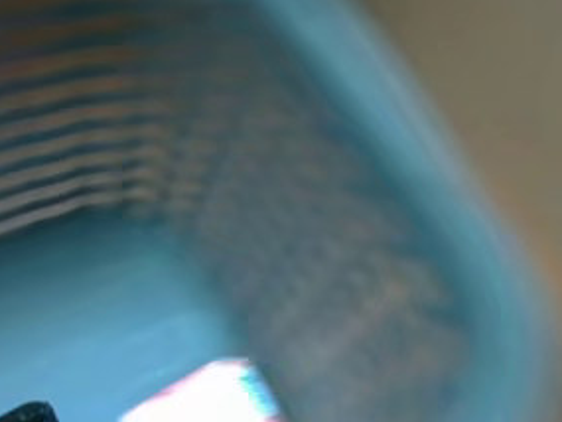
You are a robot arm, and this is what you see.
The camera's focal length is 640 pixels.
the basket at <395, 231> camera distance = 11.2 inches
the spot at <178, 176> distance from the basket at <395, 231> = 7.4 inches
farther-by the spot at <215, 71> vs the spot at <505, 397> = 5.1 inches
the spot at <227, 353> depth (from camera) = 18.5 inches
